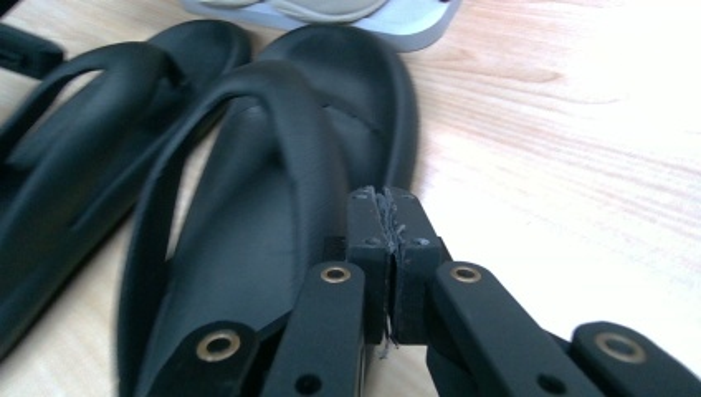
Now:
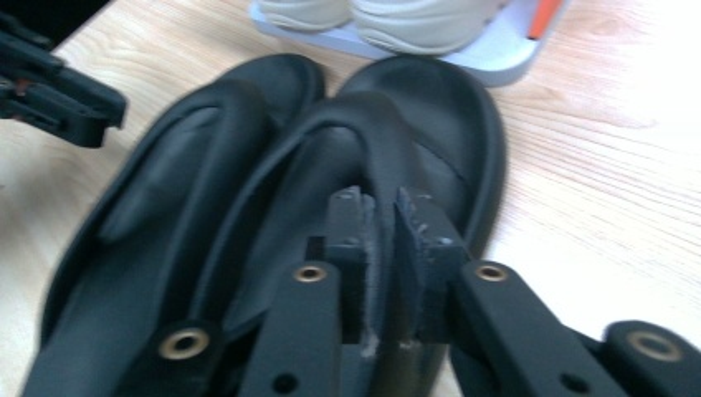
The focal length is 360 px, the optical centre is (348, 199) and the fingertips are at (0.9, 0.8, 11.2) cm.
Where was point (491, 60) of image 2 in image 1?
[405, 24]
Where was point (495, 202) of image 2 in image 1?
[409, 162]
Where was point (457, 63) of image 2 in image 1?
[369, 29]
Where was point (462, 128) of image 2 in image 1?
[373, 90]
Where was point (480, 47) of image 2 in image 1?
[392, 11]
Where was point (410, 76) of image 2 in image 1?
[321, 45]
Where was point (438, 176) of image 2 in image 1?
[353, 134]
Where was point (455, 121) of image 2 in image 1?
[367, 84]
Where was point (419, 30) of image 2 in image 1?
out of view
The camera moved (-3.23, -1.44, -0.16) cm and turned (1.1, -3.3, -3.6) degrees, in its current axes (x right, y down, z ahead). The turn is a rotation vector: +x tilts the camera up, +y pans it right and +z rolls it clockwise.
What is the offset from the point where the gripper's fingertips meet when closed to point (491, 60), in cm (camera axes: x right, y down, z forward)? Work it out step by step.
Same point in image 1: (405, 24)
Lens distortion: small
With the camera's turn undone = (405, 24) rotated by (-1.1, 3.3, 3.6) degrees = (437, 35)
Parallax in x = 437 - 491 = -54 px
Pixels from centre = 437 - 348 = 89 px
Depth = (focal length × move right - pixels from centre × move ahead) / parallax = (360 × (-3.23) - 89 × (-0.16)) / (-54) = (-1162.8 - (-14.24)) / (-54) = -1148.56 / (-54) = 21.3 cm
Right of the camera = (x - centre x) × depth / focal length = (491 - 348) × 21.3 / 360 = 8.5 cm
Down from the camera = (y - centre y) × depth / focal length = (60 - 199) × 21.3 / 360 = -8.2 cm
From the fingertips = (right, down, depth) - fingertips = (8.5, -8.2, 21.3) - (0.9, 0.8, 11.2) = (7.6, -9.0, 10.1) cm
Would closing now pinch that exact spot? no
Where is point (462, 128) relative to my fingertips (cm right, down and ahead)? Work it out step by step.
Same point in image 1: (373, 90)
Lens distortion: small
With the camera's turn undone = (373, 90) rotated by (-1.1, 3.3, 3.6) degrees = (400, 99)
Parallax in x = 400 - 462 = -62 px
Pixels from centre = 400 - 348 = 52 px
Depth = (focal length × move right - pixels from centre × move ahead) / parallax = (360 × (-3.23) - 52 × (-0.16)) / (-62) = (-1162.8 - (-8.32)) / (-62) = -1154.48 / (-62) = 18.6 cm
Right of the camera = (x - centre x) × depth / focal length = (462 - 348) × 18.6 / 360 = 5.9 cm
Down from the camera = (y - centre y) × depth / focal length = (128 - 199) × 18.6 / 360 = -3.7 cm
From the fingertips = (right, down, depth) - fingertips = (5.9, -3.7, 18.6) - (0.9, 0.8, 11.2) = (5.0, -4.5, 7.4) cm
Would closing now pinch that exact spot? no
